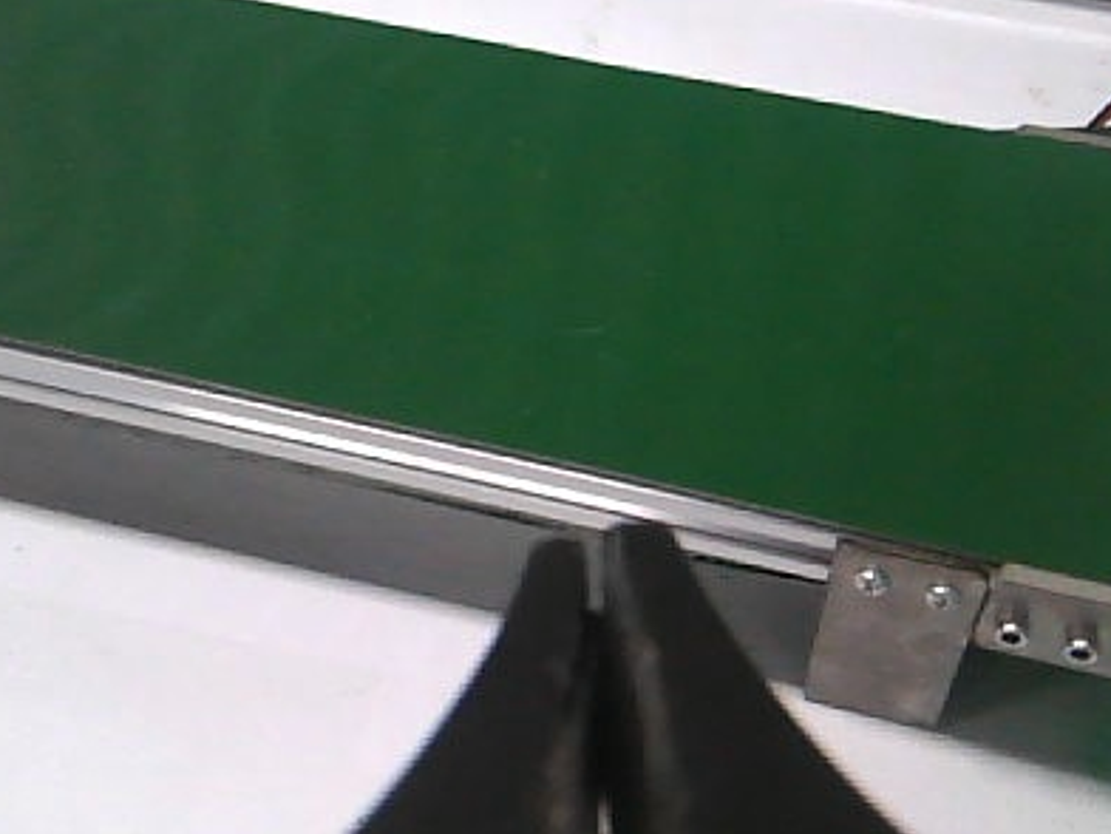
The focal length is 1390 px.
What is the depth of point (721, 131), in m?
0.40
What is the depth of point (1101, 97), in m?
0.53
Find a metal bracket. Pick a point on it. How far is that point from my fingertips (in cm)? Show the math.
Where the fingertips would meet: at (624, 642), depth ≈ 11.7 cm
Metal bracket: at (902, 611), depth ≈ 31.7 cm
Forward = object depth - fingertip depth = 31.7 - 11.7 = 20.0 cm
Right of the fingertips ≈ 6.8 cm
Down from the fingertips ≈ 4.8 cm
Distance = √(forward² + right² + down²) = √(20.0² + 6.8² + 4.8²) = 21.7 cm
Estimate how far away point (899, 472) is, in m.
0.32
